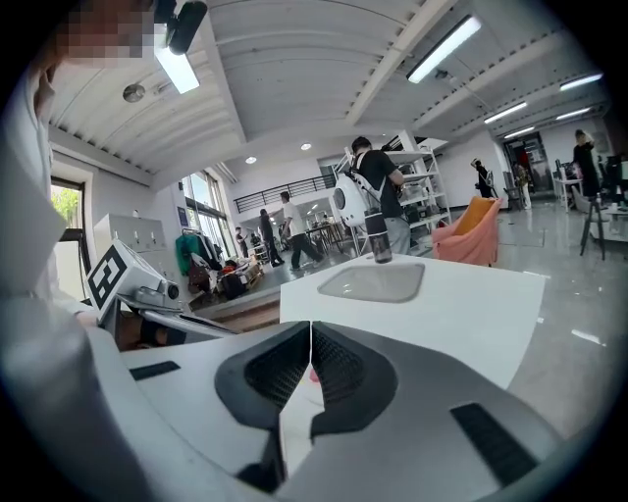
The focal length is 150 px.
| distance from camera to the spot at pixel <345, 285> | 54.3cm |
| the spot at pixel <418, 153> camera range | 213.2cm |
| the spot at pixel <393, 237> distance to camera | 113.9cm |
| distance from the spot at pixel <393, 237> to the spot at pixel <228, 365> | 130.0cm |
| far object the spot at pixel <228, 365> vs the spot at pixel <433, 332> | the spot at pixel <433, 332> |
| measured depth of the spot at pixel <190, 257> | 237.2cm |
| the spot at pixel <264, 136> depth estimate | 205.2cm |
